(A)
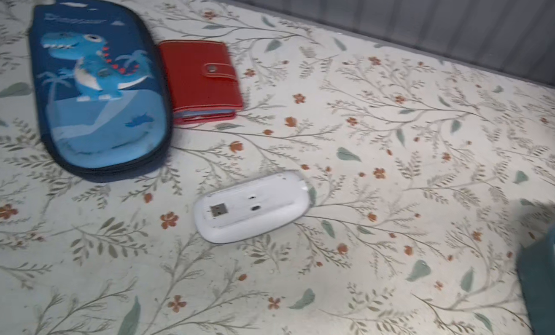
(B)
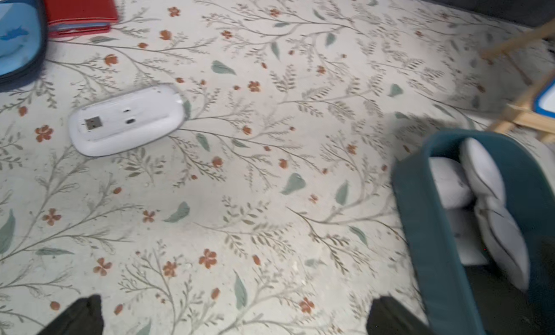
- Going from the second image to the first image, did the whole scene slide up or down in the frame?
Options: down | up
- down
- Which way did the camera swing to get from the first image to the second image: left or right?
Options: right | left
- right
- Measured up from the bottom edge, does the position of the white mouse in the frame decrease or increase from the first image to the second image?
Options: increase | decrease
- increase
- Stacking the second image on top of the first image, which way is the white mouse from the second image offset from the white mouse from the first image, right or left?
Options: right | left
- left
